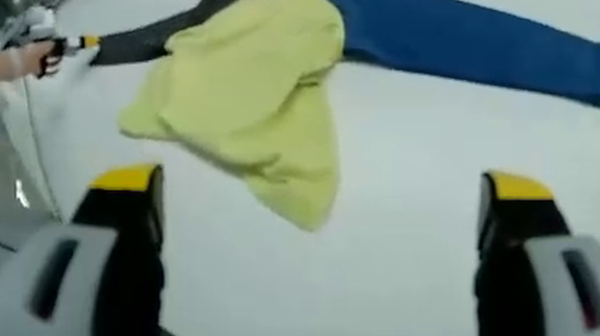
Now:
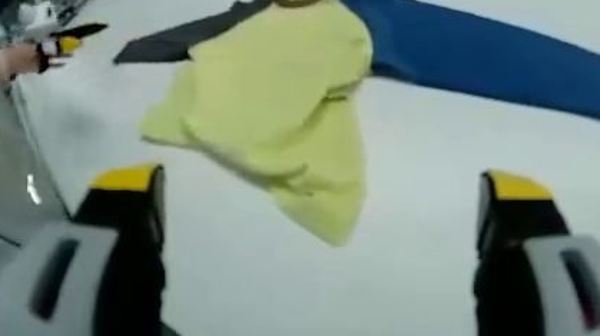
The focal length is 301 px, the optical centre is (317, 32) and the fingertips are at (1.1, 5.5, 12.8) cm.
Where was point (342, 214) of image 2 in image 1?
[316, 201]
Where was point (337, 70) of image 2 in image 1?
[309, 57]
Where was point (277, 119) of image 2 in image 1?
[251, 108]
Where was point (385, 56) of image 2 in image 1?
[358, 41]
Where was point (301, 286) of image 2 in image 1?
[280, 275]
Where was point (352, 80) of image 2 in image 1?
[325, 66]
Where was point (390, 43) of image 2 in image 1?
[362, 28]
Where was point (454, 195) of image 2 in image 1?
[433, 181]
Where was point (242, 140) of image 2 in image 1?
[217, 131]
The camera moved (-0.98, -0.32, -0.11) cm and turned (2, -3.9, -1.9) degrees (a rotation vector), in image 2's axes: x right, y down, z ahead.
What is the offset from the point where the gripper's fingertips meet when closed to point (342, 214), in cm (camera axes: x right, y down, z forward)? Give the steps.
Match in image 1: (316, 201)
Lens distortion: too large to triangulate
Estimated depth ≈ 21.4 cm
Right of the camera ≈ 2.0 cm
Down from the camera ≈ 15.0 cm
Offset = (right, down, depth) - fingertips = (2.0, 15.0, 21.4) - (1.1, 5.5, 12.8) = (0.9, 9.5, 8.6) cm
Would the fingertips close on that exact spot? no
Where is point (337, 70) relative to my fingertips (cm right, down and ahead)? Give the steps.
Match in image 1: (309, 57)
Lens distortion: small
With the camera's turn undone = (309, 57) rotated by (-2, 3.9, 1.9) degrees = (329, 68)
Parallax in x = 329 - 337 = -8 px, too small to triangulate
Estimated depth ≈ 34.9 cm
Right of the camera = (x - centre x) × depth / focal length = (337 - 317) × 34.9 / 301 = 2.3 cm
Down from the camera = (y - centre y) × depth / focal length = (70 - 32) × 34.9 / 301 = 4.4 cm
Offset = (right, down, depth) - fingertips = (2.3, 4.4, 34.9) - (1.1, 5.5, 12.8) = (1.2, -1.1, 22.1) cm
Would the fingertips close on that exact spot? no
